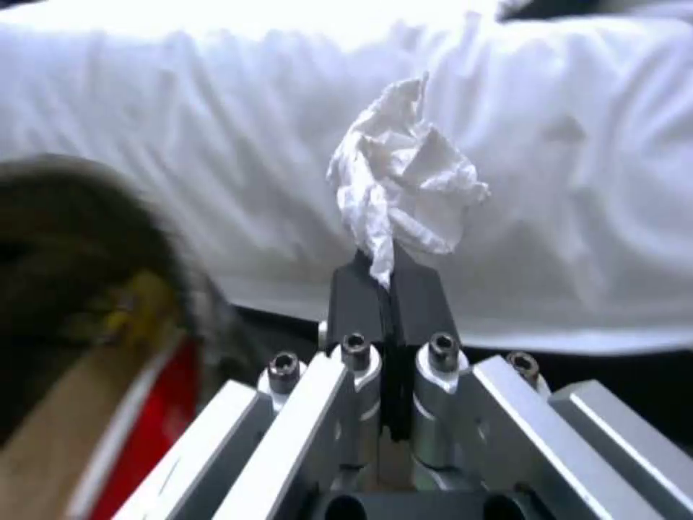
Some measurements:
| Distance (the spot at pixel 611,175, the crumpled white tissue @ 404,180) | 23.9 centimetres |
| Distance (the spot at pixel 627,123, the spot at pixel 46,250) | 49.3 centimetres |
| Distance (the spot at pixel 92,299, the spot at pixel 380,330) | 35.6 centimetres |
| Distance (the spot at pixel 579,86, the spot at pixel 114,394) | 44.0 centimetres |
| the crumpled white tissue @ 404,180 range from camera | 13.7 centimetres |
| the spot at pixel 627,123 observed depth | 27.6 centimetres |
